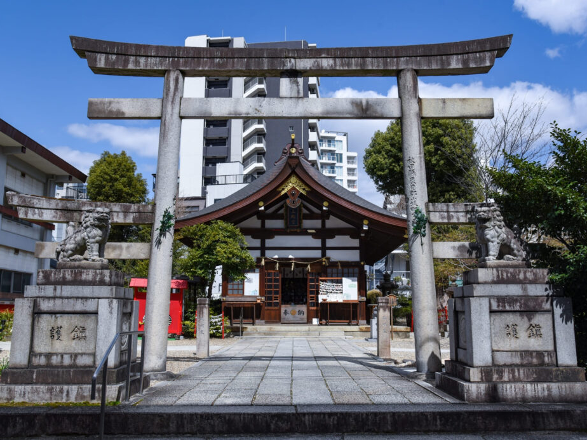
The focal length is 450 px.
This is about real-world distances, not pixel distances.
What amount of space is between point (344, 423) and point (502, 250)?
3.35 meters

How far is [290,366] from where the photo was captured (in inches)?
355

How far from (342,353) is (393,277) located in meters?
34.6

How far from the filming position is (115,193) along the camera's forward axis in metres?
26.7

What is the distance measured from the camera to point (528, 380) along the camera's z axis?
5697 mm

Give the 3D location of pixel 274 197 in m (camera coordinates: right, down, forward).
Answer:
(-0.79, -0.93, 18.99)

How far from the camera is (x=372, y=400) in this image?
571 centimetres

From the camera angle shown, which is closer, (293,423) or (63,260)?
(293,423)

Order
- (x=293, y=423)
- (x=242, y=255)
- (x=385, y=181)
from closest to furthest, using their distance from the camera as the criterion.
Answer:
1. (x=293, y=423)
2. (x=242, y=255)
3. (x=385, y=181)

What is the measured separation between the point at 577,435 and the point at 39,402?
6195mm

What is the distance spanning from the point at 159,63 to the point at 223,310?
1248 cm

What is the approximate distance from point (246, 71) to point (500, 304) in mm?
5880

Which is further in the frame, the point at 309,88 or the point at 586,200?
the point at 309,88

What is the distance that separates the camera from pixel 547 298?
5.93 m

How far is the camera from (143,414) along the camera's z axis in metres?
4.98

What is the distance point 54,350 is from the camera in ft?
19.2

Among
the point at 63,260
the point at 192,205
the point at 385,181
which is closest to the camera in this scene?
the point at 63,260

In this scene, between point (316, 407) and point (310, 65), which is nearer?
point (316, 407)

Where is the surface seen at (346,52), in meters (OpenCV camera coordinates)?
(0.98, -3.11, 8.40)

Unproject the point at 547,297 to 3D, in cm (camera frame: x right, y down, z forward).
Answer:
(331, 101, 593)

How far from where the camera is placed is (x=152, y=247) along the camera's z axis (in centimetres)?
787

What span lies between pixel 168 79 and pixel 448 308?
6304 mm

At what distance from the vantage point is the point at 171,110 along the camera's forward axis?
826 cm
